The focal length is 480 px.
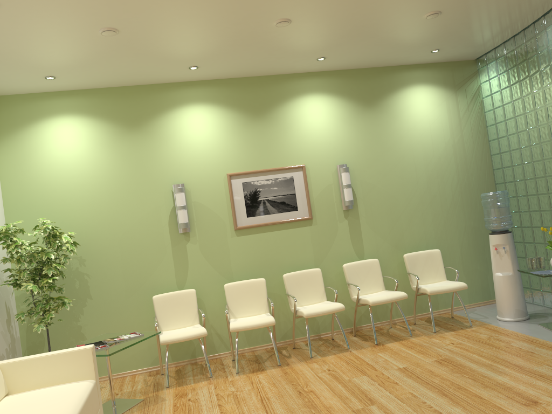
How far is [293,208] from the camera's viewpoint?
5.99 meters

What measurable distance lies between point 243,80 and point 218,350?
10.9 feet

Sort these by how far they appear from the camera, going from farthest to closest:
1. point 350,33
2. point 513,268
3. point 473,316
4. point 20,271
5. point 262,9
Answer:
point 473,316 → point 513,268 → point 350,33 → point 20,271 → point 262,9

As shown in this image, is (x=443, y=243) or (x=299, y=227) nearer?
(x=299, y=227)

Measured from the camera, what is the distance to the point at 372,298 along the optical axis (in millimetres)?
5404

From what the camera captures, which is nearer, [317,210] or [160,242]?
[160,242]

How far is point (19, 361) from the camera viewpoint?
12.2 feet

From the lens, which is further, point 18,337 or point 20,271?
point 18,337

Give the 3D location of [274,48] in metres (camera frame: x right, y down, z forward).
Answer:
(-0.02, -1.69, 5.10)

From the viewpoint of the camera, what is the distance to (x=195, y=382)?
16.1 feet

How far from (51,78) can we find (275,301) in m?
3.55

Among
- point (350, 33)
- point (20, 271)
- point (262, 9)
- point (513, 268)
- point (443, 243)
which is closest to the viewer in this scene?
point (262, 9)

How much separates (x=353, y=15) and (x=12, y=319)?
471 cm

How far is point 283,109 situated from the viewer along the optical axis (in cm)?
603

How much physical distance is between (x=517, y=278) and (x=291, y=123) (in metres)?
3.23

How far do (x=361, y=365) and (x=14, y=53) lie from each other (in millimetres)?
4368

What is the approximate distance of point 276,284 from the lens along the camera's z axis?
232 inches

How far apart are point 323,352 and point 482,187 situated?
3222 millimetres

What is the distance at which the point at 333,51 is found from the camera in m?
5.46

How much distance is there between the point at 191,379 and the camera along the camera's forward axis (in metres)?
5.03

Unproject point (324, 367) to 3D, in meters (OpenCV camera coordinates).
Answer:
(0.49, 1.62, 4.82)

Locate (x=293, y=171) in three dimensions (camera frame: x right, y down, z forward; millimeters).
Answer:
(220, -451, 6010)

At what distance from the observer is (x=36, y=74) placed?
192 inches
